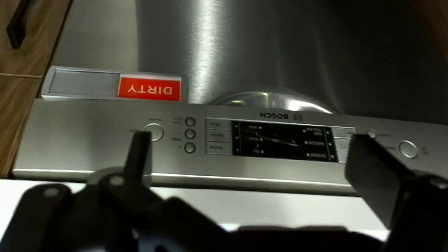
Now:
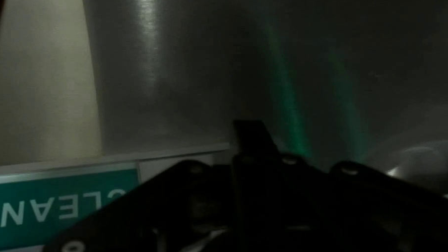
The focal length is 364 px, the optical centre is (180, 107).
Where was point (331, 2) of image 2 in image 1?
[258, 14]
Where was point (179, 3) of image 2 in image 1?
[165, 6]
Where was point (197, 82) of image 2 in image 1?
[158, 46]
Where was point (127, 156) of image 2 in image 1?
[114, 71]
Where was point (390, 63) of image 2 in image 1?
[273, 51]
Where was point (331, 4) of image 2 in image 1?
[257, 16]
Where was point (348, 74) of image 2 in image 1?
[243, 53]
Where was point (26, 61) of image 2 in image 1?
[79, 27]
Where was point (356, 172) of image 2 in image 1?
on the gripper
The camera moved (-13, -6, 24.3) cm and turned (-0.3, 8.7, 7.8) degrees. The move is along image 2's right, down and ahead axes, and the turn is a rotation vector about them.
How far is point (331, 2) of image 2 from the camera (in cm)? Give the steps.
Match in image 1: (258, 14)
Lens distortion: small
With the camera's turn undone = (258, 14) rotated by (0.3, -8.7, -7.8) degrees = (189, 8)
Disparity in x = 189 - 331 = -142 px
Pixels from centre = 189 - 180 = 9 px
Depth = (focal length × move right - pixels from centre × move ahead) / disparity = (364 × (-13) - 9 × 24.3) / (-142) = (-4732 - 218.7) / (-142) = -4950.7 / (-142) = 34.9 cm
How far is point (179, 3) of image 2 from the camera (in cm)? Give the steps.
Match in image 1: (165, 6)
Lens distortion: small
With the camera's turn undone = (165, 6) rotated by (0.3, -8.7, -7.8) degrees = (95, 9)
Disparity in x = 95 - 179 = -84 px
Pixels from centre = 95 - 180 = -85 px
Depth = (focal length × move right - pixels from centre × move ahead) / disparity = (364 × (-13) - (-85) × 24.3) / (-84) = (-4732 - (-2065.5)) / (-84) = -2666.5 / (-84) = 31.7 cm
